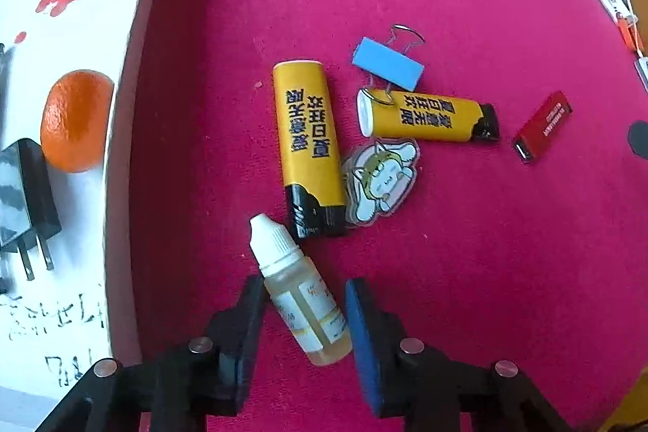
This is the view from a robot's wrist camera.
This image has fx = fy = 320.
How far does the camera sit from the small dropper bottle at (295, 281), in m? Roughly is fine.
0.11
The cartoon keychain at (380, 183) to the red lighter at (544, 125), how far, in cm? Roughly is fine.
13
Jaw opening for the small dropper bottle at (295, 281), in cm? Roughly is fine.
2
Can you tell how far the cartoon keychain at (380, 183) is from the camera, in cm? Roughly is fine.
12
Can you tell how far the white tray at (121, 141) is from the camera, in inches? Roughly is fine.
4
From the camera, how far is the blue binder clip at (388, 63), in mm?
132
